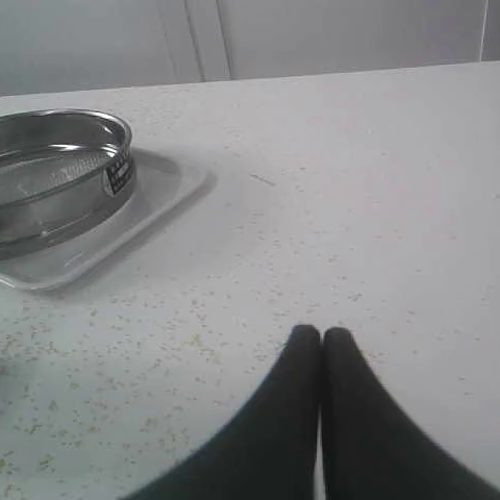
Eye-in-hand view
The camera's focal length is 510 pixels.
Can you confirm the white tray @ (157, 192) lies to the right of the end effector? Return a boolean.
Answer: False
Would the hand remain short of the white tray following a 90 centimeters forward move along its axis? Return a boolean.
Answer: False
